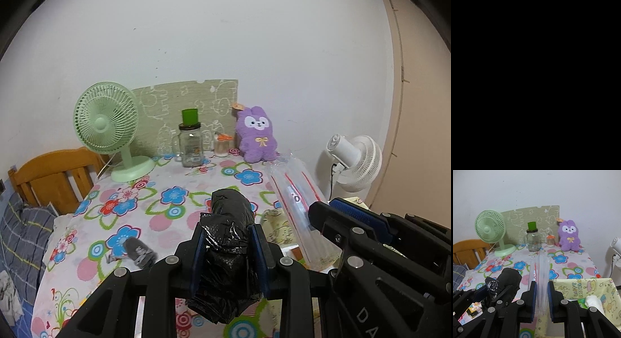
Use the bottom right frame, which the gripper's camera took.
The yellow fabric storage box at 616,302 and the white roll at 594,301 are 64 mm apart.
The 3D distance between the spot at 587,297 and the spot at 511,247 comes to 595 mm.
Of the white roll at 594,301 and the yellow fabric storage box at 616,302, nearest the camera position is the yellow fabric storage box.
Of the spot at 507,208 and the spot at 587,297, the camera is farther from the spot at 507,208.
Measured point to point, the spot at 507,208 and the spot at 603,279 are 719 mm apart.
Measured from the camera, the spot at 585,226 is 613 mm away.
